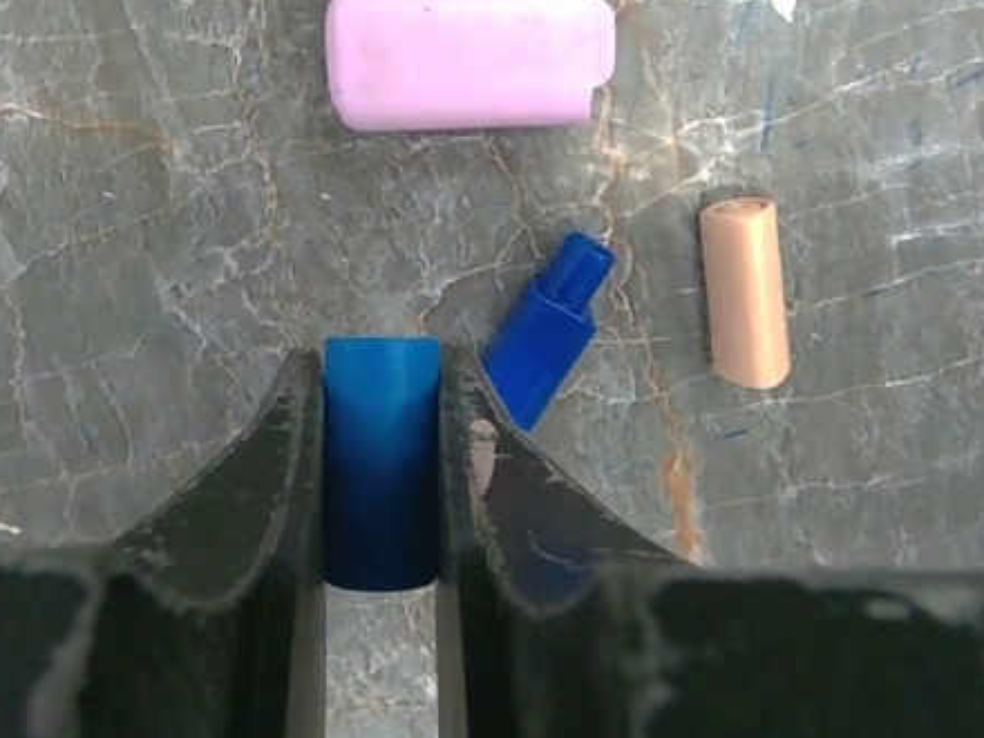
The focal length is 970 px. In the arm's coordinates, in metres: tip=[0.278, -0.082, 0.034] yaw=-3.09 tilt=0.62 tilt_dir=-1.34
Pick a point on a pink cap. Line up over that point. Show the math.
Pink cap: pixel (459, 48)
Going straight down, the gripper lands at: (387, 367)
Gap right in the image ≈ 0.009 m
Gap up in the image ≈ 0.048 m
Image right, in the arm's axes = (cos(yaw), sin(yaw)) = (cos(-3.09), sin(-3.09)) = (-0.999, -0.052)
Image up, in the arm's axes = (-sin(yaw), cos(yaw)) = (0.052, -0.999)
Move = gap right * image right + gap up * image up = 0.009 * (-0.999, -0.052) + 0.048 * (0.052, -0.999) = (-0.006, -0.048) m
New position = tip + move = (0.278, -0.082) + (-0.006, -0.048) = (0.272, -0.130) m
Length of the move = sqrt((-0.006)^2 + (-0.048)^2) = 0.048 m
Lined up before the move (within 0.02 m)? 0.048 >= 0.02, so no
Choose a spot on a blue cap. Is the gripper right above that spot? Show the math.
Blue cap: pixel (546, 332)
Going straight down, the gripper lands at: (387, 367)
Gap right in the image ≈ 0.024 m
Gap up in the image ≈ 0.001 m
Image right, in the arm's axes = (cos(yaw), sin(yaw)) = (cos(-3.09), sin(-3.09)) = (-0.999, -0.052)
Image up, in the arm's axes = (-sin(yaw), cos(yaw)) = (0.052, -0.999)
Move = gap right * image right + gap up * image up = 0.024 * (-0.999, -0.052) + 0.001 * (0.052, -0.999) = (-0.024, -0.002) m
New position = tip + move = (0.278, -0.082) + (-0.024, -0.002) = (0.254, -0.084) m
Length of the move = sqrt((-0.024)^2 + (-0.002)^2) = 0.024 m
Lined up (within 0.02 m)? 0.024 >= 0.02, so no
